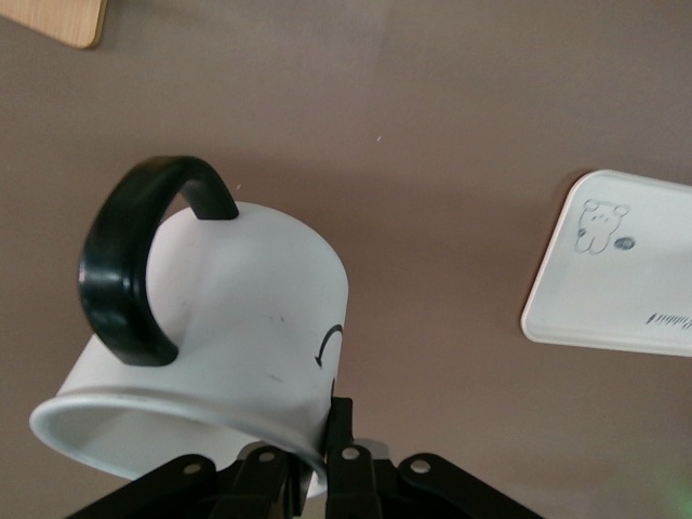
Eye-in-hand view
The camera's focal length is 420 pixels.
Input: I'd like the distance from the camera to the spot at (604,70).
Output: 16.5 inches
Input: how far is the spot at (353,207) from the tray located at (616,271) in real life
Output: 13.5 inches
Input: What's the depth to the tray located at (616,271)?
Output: 20.3 inches
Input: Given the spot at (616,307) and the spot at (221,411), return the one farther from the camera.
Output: the spot at (616,307)
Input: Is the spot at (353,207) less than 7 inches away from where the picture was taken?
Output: no
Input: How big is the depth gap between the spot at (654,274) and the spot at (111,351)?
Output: 16.5 inches
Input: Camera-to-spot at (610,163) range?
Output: 18.1 inches
